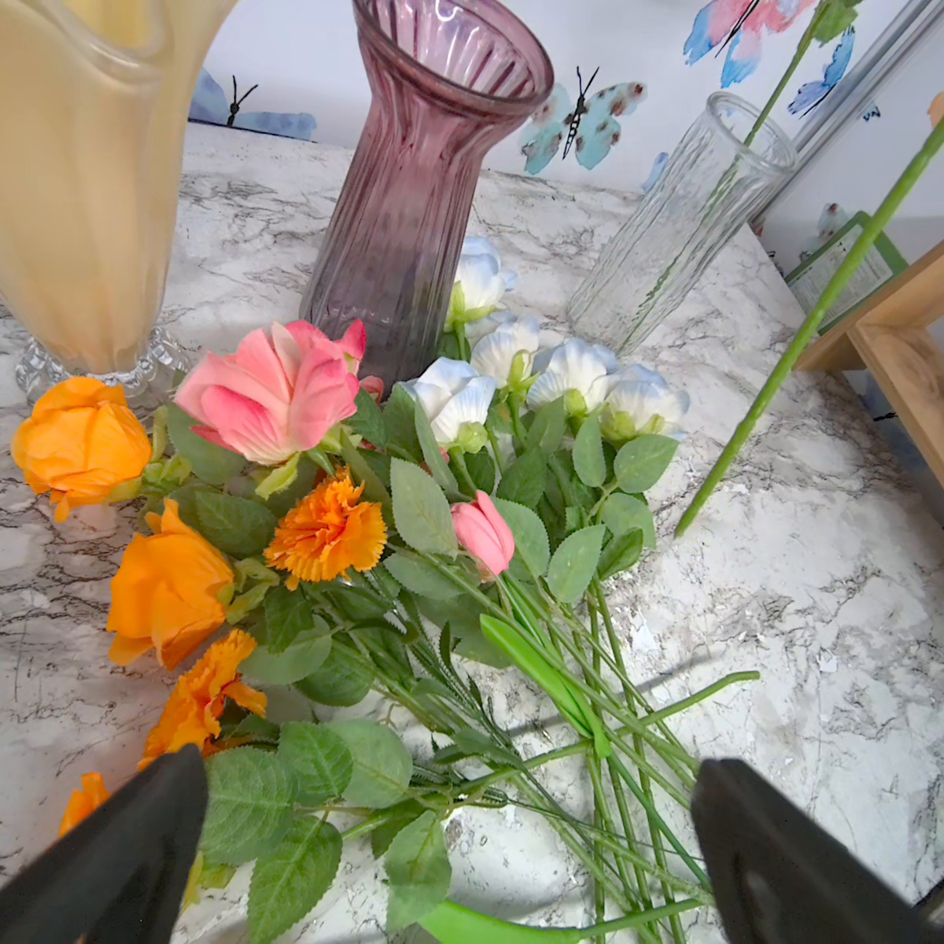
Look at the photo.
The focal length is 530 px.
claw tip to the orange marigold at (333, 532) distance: 17 centimeters.
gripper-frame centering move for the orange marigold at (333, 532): 5 centimeters to the left, 5 centimeters down.
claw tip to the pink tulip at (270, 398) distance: 19 centimeters.
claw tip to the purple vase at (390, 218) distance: 27 centimeters.
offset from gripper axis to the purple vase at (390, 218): 3 centimeters to the left, 8 centimeters up.
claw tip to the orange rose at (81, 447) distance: 26 centimeters.
